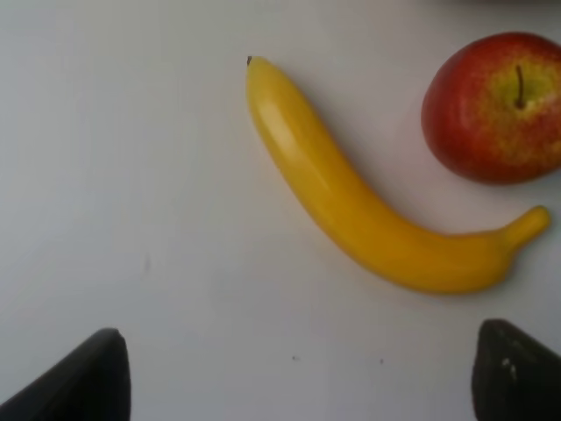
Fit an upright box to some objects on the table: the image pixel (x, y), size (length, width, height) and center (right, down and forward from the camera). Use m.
1. yellow banana: [405, 253]; [0.190, 0.076, 0.039]; [0.053, -0.008, 0.301] m

